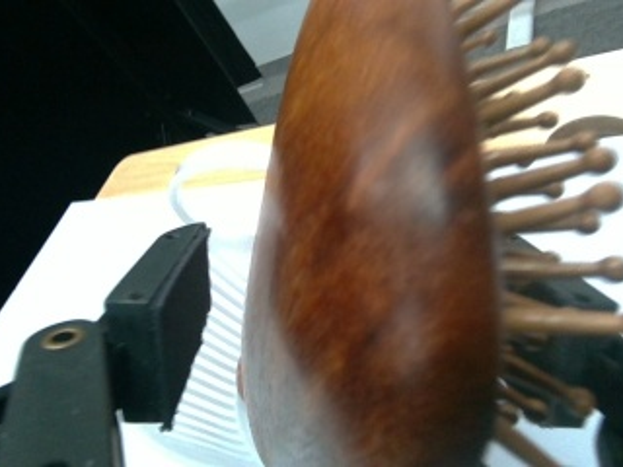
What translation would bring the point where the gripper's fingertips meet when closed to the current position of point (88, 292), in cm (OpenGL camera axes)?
(-21.7, -5.0, -28.2)

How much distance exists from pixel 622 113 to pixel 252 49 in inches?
61.82

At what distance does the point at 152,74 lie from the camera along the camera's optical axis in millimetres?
1381

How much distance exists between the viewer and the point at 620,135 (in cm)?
25.8

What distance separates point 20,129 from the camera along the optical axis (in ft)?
3.591

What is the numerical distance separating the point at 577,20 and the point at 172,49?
1145mm

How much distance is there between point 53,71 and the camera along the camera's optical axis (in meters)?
1.158

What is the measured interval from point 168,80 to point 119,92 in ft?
0.548

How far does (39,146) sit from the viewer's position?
1.143m

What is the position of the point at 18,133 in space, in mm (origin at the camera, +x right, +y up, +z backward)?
(-780, 267, -1089)

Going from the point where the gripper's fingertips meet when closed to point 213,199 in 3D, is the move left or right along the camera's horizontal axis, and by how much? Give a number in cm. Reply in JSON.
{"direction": "left", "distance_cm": 9.8}

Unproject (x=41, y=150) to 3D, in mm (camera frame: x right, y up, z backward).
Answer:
(-754, 232, -1148)

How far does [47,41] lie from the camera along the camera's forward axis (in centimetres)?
113.6

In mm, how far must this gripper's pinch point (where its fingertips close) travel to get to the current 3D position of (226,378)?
184

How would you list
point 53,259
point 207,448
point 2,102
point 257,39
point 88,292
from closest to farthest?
point 207,448, point 88,292, point 53,259, point 2,102, point 257,39

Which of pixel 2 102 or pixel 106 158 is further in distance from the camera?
pixel 106 158

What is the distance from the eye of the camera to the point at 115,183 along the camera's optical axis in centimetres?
54.2

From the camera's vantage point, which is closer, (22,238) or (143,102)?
(22,238)

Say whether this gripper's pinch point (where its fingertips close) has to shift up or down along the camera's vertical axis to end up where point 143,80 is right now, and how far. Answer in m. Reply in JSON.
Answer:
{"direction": "up", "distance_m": 0.498}

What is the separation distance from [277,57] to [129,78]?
600mm

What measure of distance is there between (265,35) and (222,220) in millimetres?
1426

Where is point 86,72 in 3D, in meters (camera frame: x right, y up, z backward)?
(-0.684, 0.489, -1.253)

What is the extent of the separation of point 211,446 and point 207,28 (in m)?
1.322

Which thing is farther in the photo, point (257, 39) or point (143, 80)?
point (257, 39)

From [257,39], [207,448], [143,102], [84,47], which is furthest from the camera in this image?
[257,39]

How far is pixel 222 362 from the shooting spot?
0.895 feet

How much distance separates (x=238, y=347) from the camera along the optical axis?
27.4 centimetres
